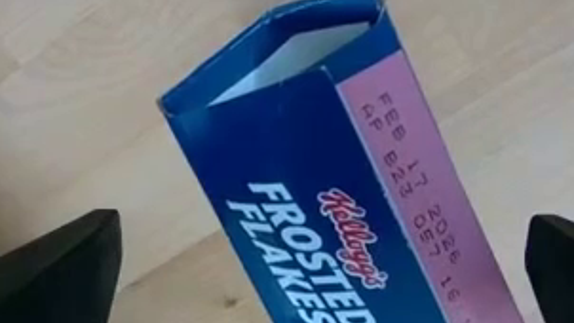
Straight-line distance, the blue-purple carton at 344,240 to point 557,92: 0.151 metres.
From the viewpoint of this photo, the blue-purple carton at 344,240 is 0.103 metres away.
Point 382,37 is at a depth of 0.096 metres.
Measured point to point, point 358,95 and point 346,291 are 0.034 metres apart.
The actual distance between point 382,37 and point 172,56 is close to 0.139 metres.
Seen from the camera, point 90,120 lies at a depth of 0.230 metres.
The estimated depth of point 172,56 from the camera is 0.221 metres.
